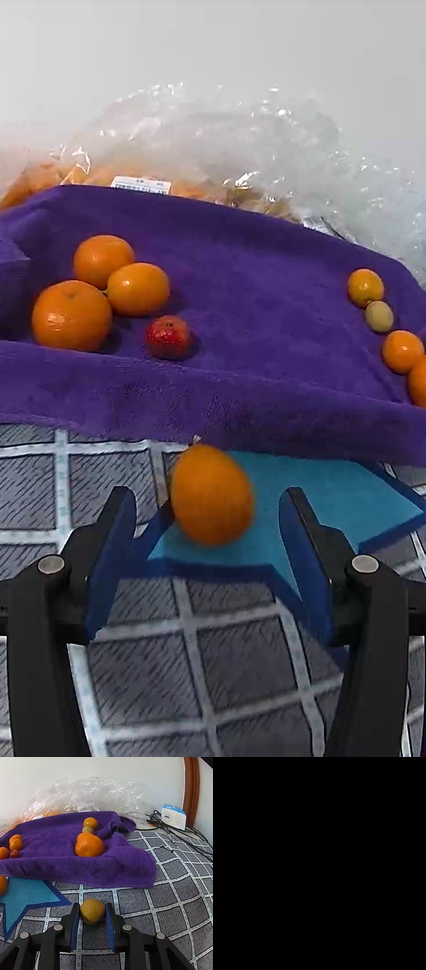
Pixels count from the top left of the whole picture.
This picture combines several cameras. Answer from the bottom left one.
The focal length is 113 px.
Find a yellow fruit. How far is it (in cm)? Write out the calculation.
Position in the image: (92, 911)
Edges: (92, 898), (92, 925)
Apparent size = 925 - 898 = 27 px
True size ~ 2.7 cm
Distance = focal length * true size / apparent size = 113 * 2.7 / 27 = 11.3 cm
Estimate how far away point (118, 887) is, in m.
0.14
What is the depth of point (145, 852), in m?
0.13
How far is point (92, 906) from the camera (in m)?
0.11
